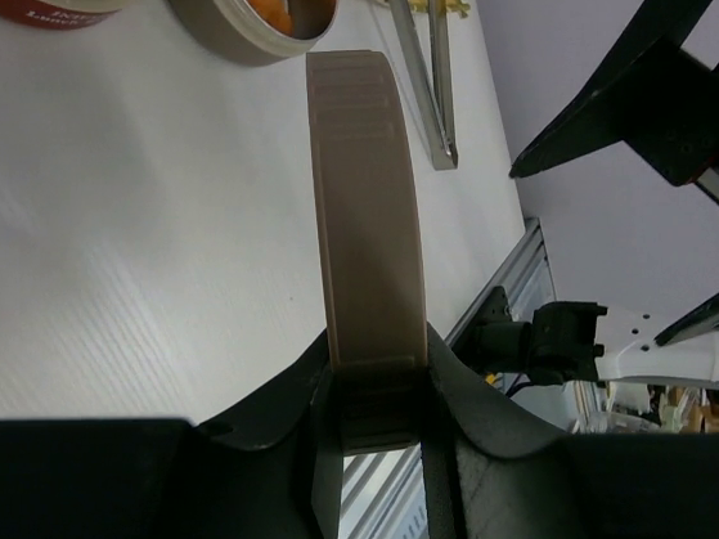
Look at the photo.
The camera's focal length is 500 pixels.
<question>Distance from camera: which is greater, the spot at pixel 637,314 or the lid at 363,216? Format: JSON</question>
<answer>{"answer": "spot at pixel 637,314"}</answer>
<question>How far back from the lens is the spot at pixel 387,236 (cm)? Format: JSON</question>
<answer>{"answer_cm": 10.1}</answer>
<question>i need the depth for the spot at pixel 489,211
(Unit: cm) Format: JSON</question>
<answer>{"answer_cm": 68.1}</answer>
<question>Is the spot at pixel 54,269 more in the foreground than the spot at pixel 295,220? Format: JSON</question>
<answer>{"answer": true}</answer>
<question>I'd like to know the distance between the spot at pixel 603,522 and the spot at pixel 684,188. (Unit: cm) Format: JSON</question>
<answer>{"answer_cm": 81.7}</answer>
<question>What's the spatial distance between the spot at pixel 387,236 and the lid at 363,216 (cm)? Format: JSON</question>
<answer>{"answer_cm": 0.6}</answer>
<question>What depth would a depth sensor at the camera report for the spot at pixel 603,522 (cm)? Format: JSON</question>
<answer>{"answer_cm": 3.0}</answer>
